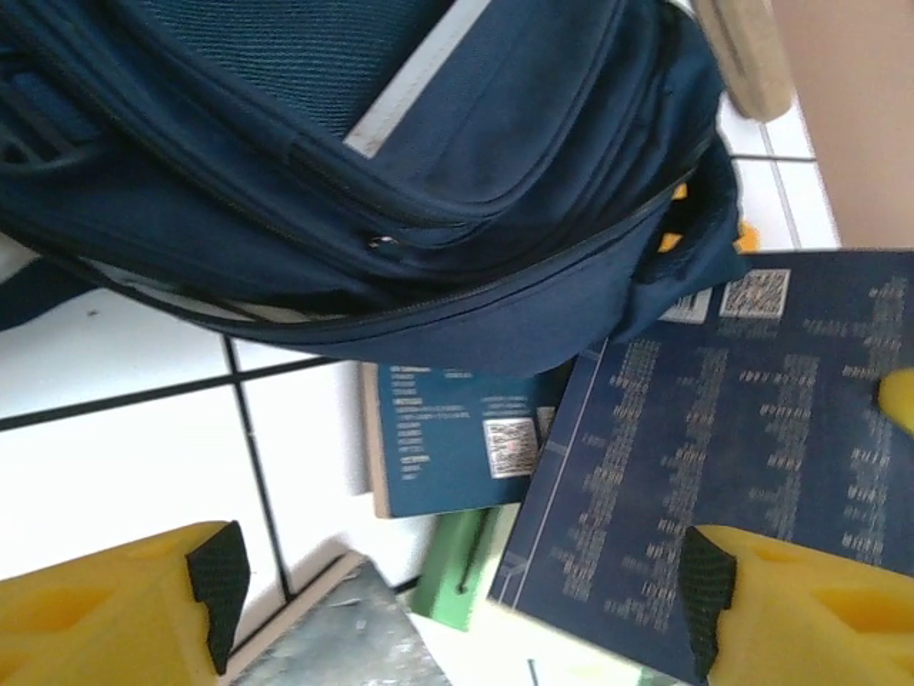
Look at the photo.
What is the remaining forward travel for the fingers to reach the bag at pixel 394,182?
9.9 centimetres
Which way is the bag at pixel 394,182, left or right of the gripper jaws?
Left
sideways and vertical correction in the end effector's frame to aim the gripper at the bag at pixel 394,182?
Left: 1.9 centimetres / up: 4.2 centimetres
